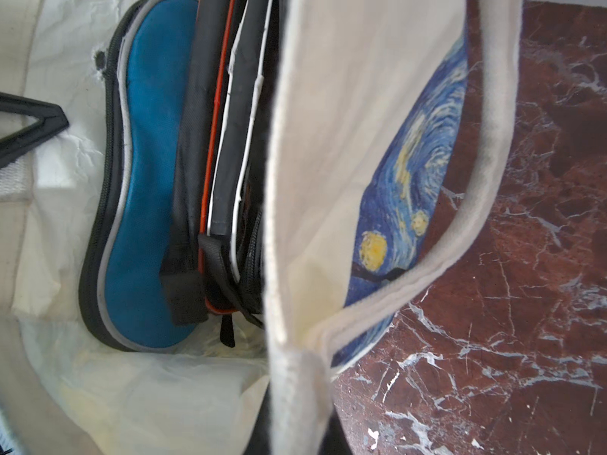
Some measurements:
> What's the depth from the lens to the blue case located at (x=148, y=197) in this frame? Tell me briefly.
It's about 16.0 cm away.
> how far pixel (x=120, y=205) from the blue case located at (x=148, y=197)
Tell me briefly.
Close to 1.6 cm.
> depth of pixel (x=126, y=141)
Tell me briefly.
The camera is 15.7 cm from pixel (x=126, y=141).
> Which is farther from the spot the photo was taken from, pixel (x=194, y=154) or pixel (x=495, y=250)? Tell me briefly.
Pixel (x=495, y=250) is the more distant one.
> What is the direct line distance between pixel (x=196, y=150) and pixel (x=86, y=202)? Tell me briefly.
roughly 7.7 cm
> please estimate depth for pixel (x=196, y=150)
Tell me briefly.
Close to 15.7 cm.
